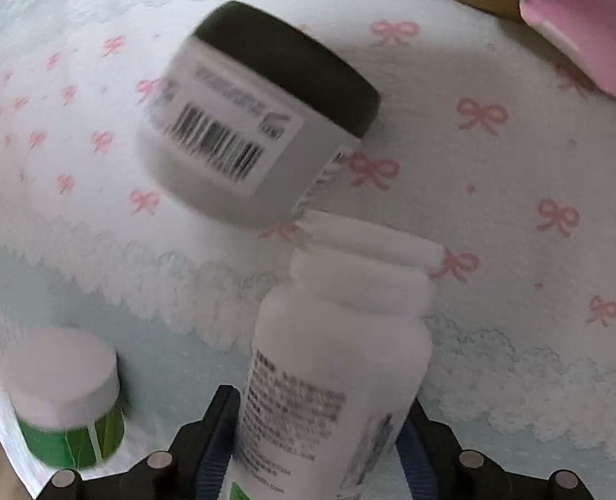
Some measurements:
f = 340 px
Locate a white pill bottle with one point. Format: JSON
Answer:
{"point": [334, 373]}
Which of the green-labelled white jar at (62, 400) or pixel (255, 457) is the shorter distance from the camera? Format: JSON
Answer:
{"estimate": "pixel (255, 457)"}
